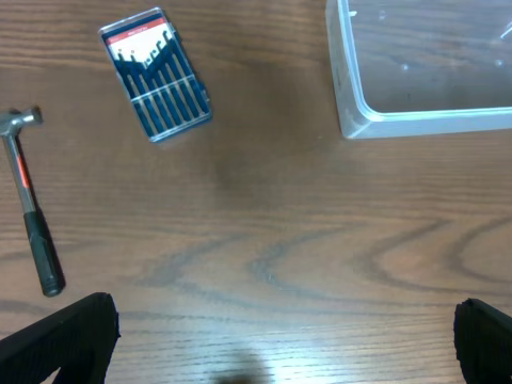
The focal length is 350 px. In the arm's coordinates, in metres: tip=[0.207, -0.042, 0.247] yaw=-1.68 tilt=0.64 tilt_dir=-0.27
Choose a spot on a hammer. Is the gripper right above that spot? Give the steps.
Hammer: at (5, 124)
Where the gripper would land: (256, 269)
Error right in the image ≈ -0.248 m
Error up in the image ≈ 0.138 m
Image right, in the arm's axes = (cos(yaw), sin(yaw)) = (cos(-1.68), sin(-1.68)) = (-0.109, -0.994)
Image up, in the arm's axes = (-sin(yaw), cos(yaw)) = (0.994, -0.109)
Move = error right × image right + error up × image up = -0.248 × (-0.109, -0.994) + 0.138 × (0.994, -0.109) = (0.164, 0.231) m
New position = tip + move = (0.207, -0.042) + (0.164, 0.231) = (0.371, 0.189) m
Distance to move = √(0.164² + 0.231²) = 0.283 m
Lined up (within 0.02 m)? 0.283 ≥ 0.02, so no
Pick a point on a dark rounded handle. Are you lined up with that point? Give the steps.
Dark rounded handle: at (51, 278)
Where the gripper would land: (256, 269)
Error right in the image ≈ -0.190 m
Error up in the image ≈ -0.010 m
Image right, in the arm's axes = (cos(yaw), sin(yaw)) = (cos(-1.68), sin(-1.68)) = (-0.109, -0.994)
Image up, in the arm's axes = (-sin(yaw), cos(yaw)) = (0.994, -0.109)
Move = error right × image right + error up × image up = -0.190 × (-0.109, -0.994) + (-0.010) × (0.994, -0.109) = (0.011, 0.190) m
New position = tip + move = (0.207, -0.042) + (0.011, 0.190) = (0.218, 0.148) m
Distance to move = √(0.011² + 0.190²) = 0.190 m
Lined up (within 0.02 m)? 0.190 ≥ 0.02, so no
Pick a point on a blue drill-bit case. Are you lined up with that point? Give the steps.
Blue drill-bit case: at (164, 89)
Where the gripper would land: (256, 269)
Error right in the image ≈ -0.098 m
Error up in the image ≈ 0.180 m
Image right, in the arm's axes = (cos(yaw), sin(yaw)) = (cos(-1.68), sin(-1.68)) = (-0.109, -0.994)
Image up, in the arm's axes = (-sin(yaw), cos(yaw)) = (0.994, -0.109)
Move = error right × image right + error up × image up = -0.098 × (-0.109, -0.994) + 0.180 × (0.994, -0.109) = (0.190, 0.078) m
New position = tip + move = (0.207, -0.042) + (0.190, 0.078) = (0.397, 0.036) m
Distance to move = √(0.190² + 0.078²) = 0.205 m
Lined up (within 0.02 m)? 0.205 ≥ 0.02, so no
